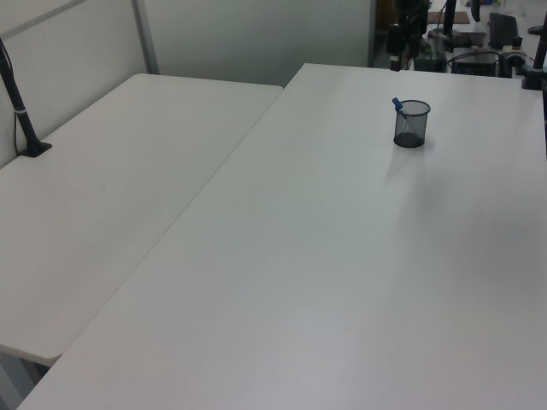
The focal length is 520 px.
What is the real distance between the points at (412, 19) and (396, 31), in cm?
6.1
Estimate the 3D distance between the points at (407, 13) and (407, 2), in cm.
2.2
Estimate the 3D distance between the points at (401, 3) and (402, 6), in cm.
0.6
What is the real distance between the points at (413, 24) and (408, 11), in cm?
3.7
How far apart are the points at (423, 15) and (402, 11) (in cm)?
10.1
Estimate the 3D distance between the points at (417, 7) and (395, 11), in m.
0.046
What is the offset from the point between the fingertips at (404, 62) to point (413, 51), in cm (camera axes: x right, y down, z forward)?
2.4, -3.1, 2.1
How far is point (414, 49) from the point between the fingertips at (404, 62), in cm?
4.6
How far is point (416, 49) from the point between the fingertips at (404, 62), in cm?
4.7
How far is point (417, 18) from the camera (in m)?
1.104
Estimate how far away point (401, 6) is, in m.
1.055
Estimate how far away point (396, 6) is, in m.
1.065
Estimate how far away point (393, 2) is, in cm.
107.0
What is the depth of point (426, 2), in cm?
105.1
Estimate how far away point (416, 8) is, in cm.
104.7
